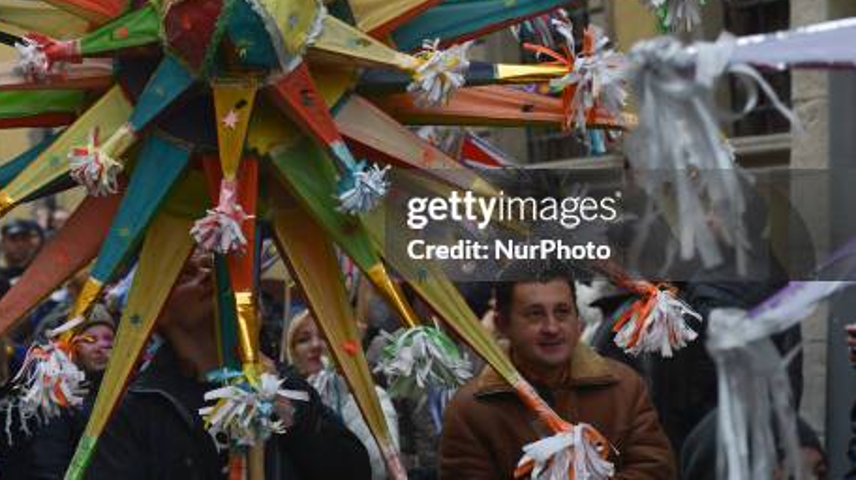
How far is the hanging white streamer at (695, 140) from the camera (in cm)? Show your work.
Endpoints: (699, 40), (705, 267)
Actual size ≈ 28.5 cm
Apparent size = sqrt((705 - 699)^2 + (267 - 40)^2) = 227 px
Focal length ≈ 2020 px
Depth = focal length * actual size / apparent size = 2020 * 28.5 / 227 = 253.6 cm
